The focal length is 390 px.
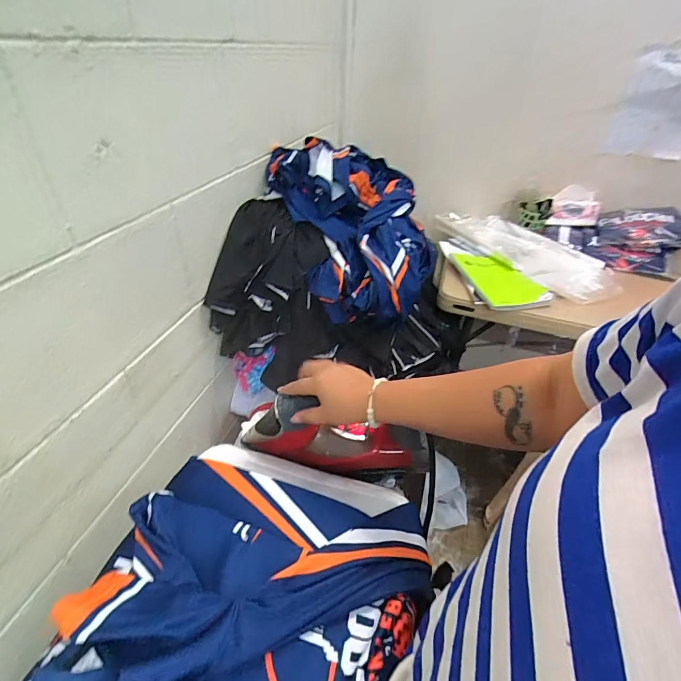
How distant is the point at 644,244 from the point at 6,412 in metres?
1.496

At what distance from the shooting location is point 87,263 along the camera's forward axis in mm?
521

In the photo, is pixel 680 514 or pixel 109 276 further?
pixel 109 276

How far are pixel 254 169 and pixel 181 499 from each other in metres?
0.696

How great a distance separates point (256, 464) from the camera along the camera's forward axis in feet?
1.824

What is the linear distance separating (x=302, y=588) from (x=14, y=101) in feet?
1.923

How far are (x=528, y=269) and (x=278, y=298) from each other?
2.375 ft

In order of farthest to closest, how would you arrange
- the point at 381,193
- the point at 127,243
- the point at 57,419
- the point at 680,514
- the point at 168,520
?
the point at 381,193
the point at 127,243
the point at 57,419
the point at 168,520
the point at 680,514

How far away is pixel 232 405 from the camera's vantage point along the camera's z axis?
40.81 inches

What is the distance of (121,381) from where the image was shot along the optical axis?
2.073ft

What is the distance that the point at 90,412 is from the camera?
23.34 inches

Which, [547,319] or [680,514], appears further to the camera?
[547,319]

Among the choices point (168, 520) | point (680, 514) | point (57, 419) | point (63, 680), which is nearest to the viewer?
point (680, 514)

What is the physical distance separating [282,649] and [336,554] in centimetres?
10.3

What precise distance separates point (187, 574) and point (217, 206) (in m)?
0.619

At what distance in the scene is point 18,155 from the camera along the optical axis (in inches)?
16.53

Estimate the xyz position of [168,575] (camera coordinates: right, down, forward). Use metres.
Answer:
(-0.186, 0.253, 0.423)

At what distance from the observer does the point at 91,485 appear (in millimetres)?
614

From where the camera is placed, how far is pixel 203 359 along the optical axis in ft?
2.815

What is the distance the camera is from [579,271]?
1.072 m

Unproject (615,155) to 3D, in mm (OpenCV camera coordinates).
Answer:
(827, -557, 1180)

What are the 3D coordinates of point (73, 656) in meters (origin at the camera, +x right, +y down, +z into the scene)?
(-0.255, 0.302, 0.374)
